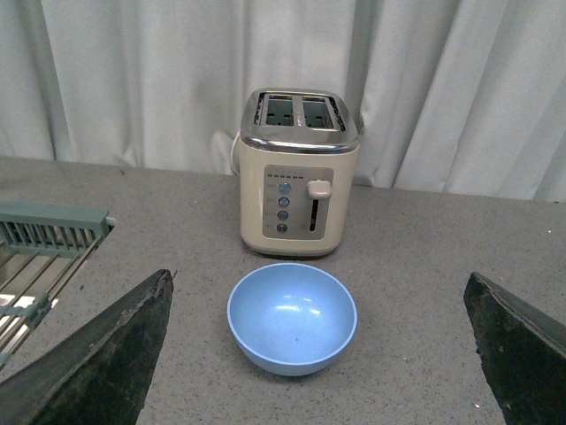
farthest of the spot at pixel 215,42 and the spot at pixel 102,251: spot at pixel 215,42
the spot at pixel 259,181 z distance from camera (inches): 17.5
lens-to-spot at pixel 562,167 distance (inches): 27.0
the spot at pixel 256,95 depth estimate (inches): 22.2
